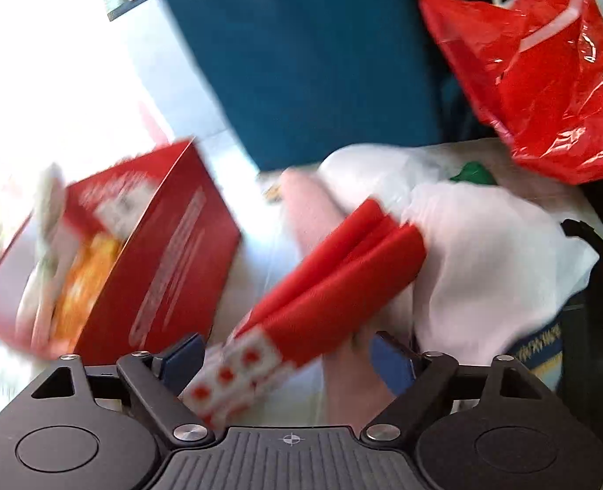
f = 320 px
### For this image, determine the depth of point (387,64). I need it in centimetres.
34.0 cm

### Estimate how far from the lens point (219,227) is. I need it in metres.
0.340 m

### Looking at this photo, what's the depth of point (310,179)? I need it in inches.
15.0 in

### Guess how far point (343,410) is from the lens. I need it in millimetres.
204 mm

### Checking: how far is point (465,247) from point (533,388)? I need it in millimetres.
135 mm

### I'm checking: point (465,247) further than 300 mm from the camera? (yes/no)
no

